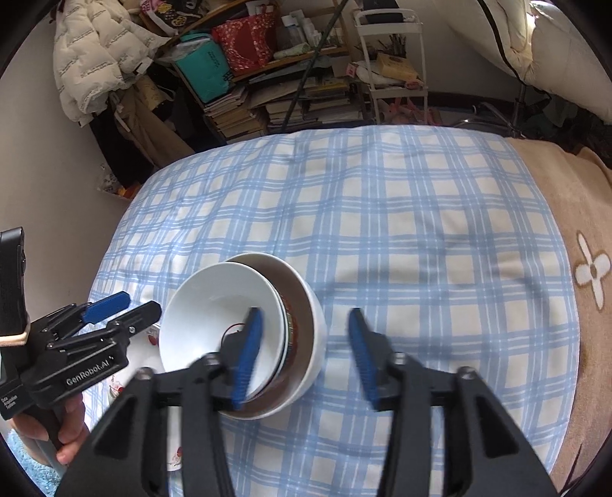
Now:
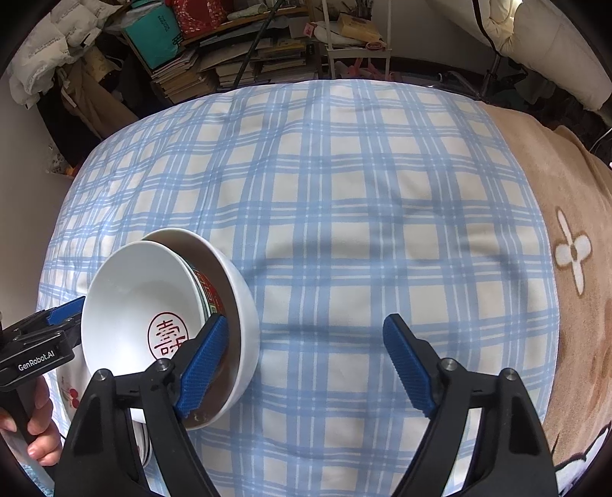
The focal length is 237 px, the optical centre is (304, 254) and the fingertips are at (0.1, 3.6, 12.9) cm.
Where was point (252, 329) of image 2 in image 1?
[321, 341]
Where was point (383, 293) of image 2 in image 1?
[430, 311]
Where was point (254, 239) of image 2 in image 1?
[324, 266]
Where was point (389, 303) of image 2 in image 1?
[434, 319]
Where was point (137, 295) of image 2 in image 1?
[217, 307]
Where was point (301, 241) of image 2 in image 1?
[365, 268]
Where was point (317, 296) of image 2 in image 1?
[377, 313]
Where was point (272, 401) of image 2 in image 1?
[332, 402]
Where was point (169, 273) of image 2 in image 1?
[252, 290]
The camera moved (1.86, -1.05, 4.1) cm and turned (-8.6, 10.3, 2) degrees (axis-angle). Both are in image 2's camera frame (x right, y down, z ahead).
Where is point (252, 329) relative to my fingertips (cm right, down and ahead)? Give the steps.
In image 1: (321, 341)
Lens distortion: too large to triangulate
Depth by eye ~ 12.2 cm
Right of the camera ~ -2.9 cm
Down from the camera ~ 4.1 cm
Offset = (right, down, depth) - fingertips = (-2.9, 4.1, 12.2) - (0.1, 3.6, 12.9) = (-3.0, 0.5, -0.7) cm
Between the fingers? maybe
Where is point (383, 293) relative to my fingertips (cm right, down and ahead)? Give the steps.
In image 1: (430, 311)
Lens distortion: too large to triangulate
Depth by eye ~ 15.9 cm
Right of the camera ~ 5.6 cm
Down from the camera ~ 2.8 cm
Offset = (right, down, depth) - fingertips = (5.6, 2.8, 15.9) - (0.1, 3.6, 12.9) = (5.5, -0.8, 3.0) cm
Between the fingers? no
